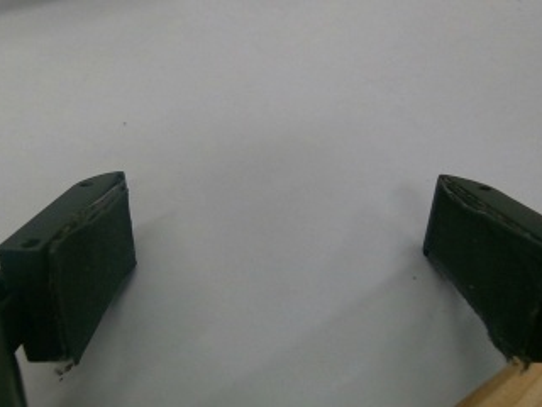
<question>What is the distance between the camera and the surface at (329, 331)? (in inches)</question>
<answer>3.6 inches</answer>
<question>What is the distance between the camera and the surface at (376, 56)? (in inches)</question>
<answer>6.1 inches</answer>
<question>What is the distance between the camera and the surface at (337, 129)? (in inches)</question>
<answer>5.1 inches</answer>
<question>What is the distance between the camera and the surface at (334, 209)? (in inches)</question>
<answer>4.4 inches</answer>
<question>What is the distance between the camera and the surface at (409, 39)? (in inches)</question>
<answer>6.4 inches</answer>
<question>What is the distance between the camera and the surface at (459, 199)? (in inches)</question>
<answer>3.0 inches</answer>
